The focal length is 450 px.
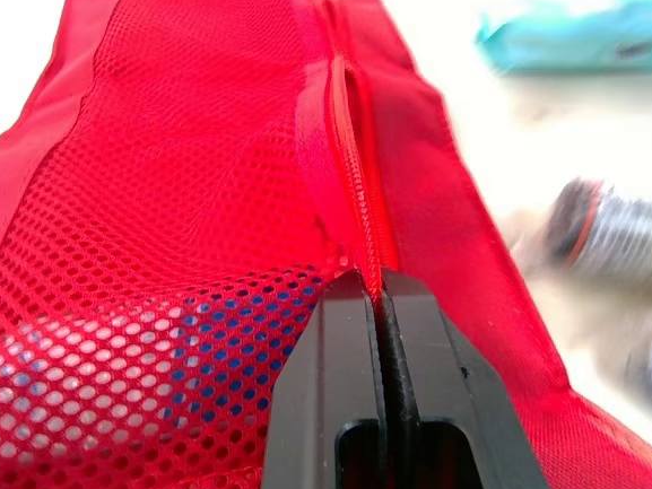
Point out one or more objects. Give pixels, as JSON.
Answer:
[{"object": "mesh", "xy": [112, 354]}]

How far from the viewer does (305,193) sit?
0.395ft

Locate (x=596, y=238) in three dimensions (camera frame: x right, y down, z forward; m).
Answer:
(0.078, -0.002, 0.127)

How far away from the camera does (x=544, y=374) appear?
115 millimetres

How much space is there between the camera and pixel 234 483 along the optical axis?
84 millimetres

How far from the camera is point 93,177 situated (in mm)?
129

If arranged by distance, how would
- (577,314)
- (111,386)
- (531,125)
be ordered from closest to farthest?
(111,386), (577,314), (531,125)

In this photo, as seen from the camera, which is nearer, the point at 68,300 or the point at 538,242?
the point at 68,300

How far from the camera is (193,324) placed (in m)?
0.10

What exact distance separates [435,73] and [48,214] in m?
0.16

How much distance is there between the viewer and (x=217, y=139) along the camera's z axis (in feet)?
0.45

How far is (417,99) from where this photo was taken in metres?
0.17

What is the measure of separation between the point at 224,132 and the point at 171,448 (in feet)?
0.30

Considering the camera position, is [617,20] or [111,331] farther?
[617,20]

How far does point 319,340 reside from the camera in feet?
0.23

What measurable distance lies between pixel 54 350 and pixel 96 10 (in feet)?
0.52

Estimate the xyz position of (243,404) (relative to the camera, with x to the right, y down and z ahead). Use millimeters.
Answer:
(-17, 33, 91)

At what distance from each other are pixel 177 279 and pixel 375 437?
0.222ft
